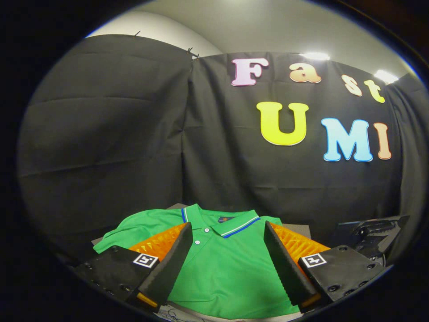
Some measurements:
### distance from camera to the surface at (271, 64)?
80.4 centimeters

### What's the depth of the collar at (221, 221) in this frame?
30.4 centimeters

### Seen from the camera, which is farther off, the surface at (153, 205) or the green polo shirt at (227, 268)?
the surface at (153, 205)

### Estimate the camera's range to the surface at (257, 180).
84.8 centimeters

### If you measured from the camera, would the surface at (202, 228) or the surface at (247, 249) be closer?
the surface at (247, 249)

### What is the distance between the collar at (221, 221) and the surface at (257, 180), measured point to point?
59.7 centimeters

### The surface at (271, 64) is how far from the green polo shirt at (227, 268)?
126.3 centimeters

### What depth does the camera see the surface at (197, 146) at?
88.3 centimeters

